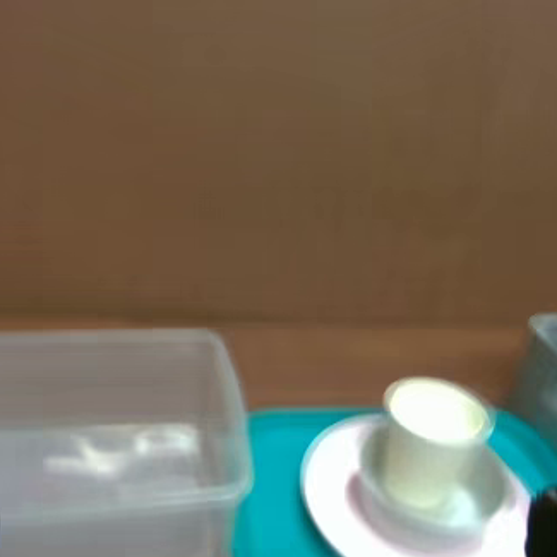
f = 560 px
tool tip to the cup seen at (439,429) along axis (centimeters): 25
the cup seen at (439,429) L/R: right
